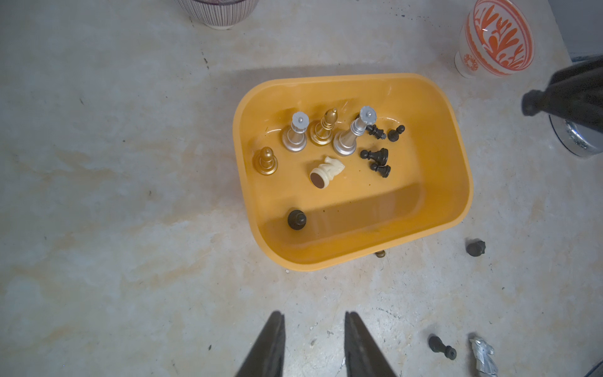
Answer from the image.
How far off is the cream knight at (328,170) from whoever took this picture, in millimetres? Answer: Approx. 244 millimetres
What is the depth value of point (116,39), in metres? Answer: Approx. 0.223 metres
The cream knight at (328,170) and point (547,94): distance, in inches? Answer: Approx. 6.7 inches
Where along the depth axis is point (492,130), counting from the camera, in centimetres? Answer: Approx. 34.6 centimetres
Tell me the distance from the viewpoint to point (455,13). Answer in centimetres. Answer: Approx. 36.6 centimetres
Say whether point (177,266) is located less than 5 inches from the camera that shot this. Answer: No
